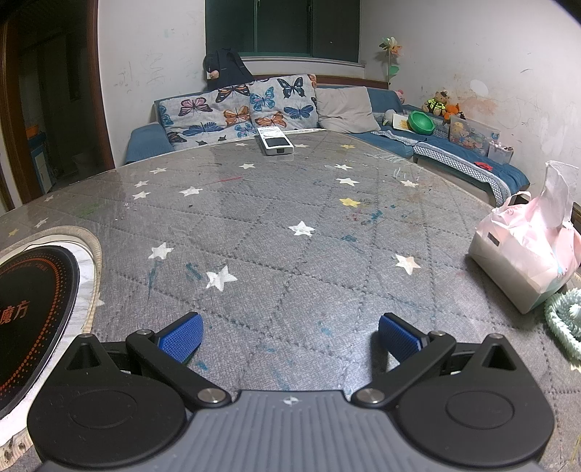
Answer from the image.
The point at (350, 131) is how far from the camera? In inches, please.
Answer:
78.6in.
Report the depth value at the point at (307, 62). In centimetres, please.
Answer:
234.7cm.
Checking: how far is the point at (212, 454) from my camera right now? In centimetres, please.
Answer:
3.6cm.
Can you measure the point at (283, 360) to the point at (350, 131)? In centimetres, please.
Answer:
217.6cm.
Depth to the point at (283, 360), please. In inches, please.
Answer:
5.3in.
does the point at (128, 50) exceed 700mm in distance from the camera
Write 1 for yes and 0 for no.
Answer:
1
